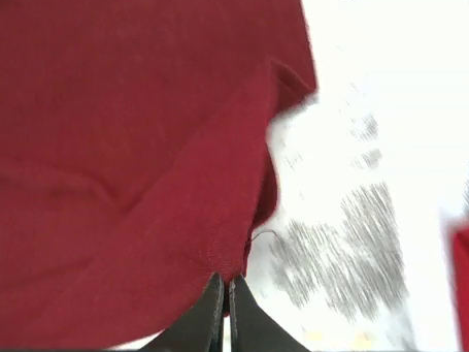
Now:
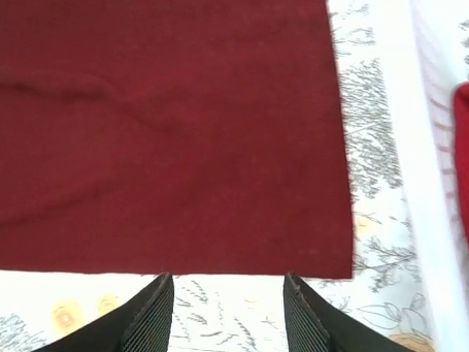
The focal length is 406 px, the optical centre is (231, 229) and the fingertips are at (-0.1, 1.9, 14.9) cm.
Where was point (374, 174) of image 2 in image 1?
[374, 299]
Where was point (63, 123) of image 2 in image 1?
[50, 221]
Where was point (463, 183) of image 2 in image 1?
[464, 333]
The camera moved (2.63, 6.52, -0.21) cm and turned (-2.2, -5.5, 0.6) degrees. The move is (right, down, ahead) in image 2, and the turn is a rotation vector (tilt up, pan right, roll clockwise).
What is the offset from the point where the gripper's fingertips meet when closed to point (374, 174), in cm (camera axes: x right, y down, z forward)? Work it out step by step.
Match in image 1: (374, 299)
Lens distortion: small
Without the rotation = (374, 299) rotated by (2.2, 5.5, -0.6) degrees = (419, 284)
Disparity in y = 284 - 174 = 110 px
Pixels from centre = 284 - 229 = 55 px
Depth = (focal length × move down - pixels from centre × move ahead) / disparity = (406 × 6.52 - 55 × (-0.21)) / 110 = (2647.12 - (-11.55)) / 110 = 2658.67 / 110 = 24.2 cm
Right of the camera = (x - centre x) × depth / focal length = (374 - 231) × 24.2 / 406 = 8.5 cm
Down from the camera = (y - centre y) × depth / focal length = (174 - 229) × 24.2 / 406 = -3.3 cm
From the fingertips = (right, down, depth) - fingertips = (8.5, -3.3, 24.2) - (-0.1, 1.9, 14.9) = (8.6, -5.2, 9.3) cm
If I closed now, would that point be between the fingertips? no
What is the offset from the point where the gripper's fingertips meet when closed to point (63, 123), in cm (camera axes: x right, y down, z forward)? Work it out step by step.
Match in image 1: (50, 221)
Lens distortion: small
Without the rotation = (50, 221) rotated by (2.2, 5.5, -0.6) degrees = (95, 208)
Disparity in y = 208 - 123 = 85 px
Pixels from centre = 208 - 229 = -21 px
Depth = (focal length × move down - pixels from centre × move ahead) / disparity = (406 × 6.52 - (-21) × (-0.21)) / 85 = (2647.12 - 4.41) / 85 = 2642.71 / 85 = 31.1 cm
Right of the camera = (x - centre x) × depth / focal length = (63 - 231) × 31.1 / 406 = -12.9 cm
Down from the camera = (y - centre y) × depth / focal length = (123 - 229) × 31.1 / 406 = -8.1 cm
From the fingertips = (right, down, depth) - fingertips = (-12.9, -8.1, 31.1) - (-0.1, 1.9, 14.9) = (-12.8, -10.0, 16.2) cm
If I closed now, would that point be between the fingertips? no
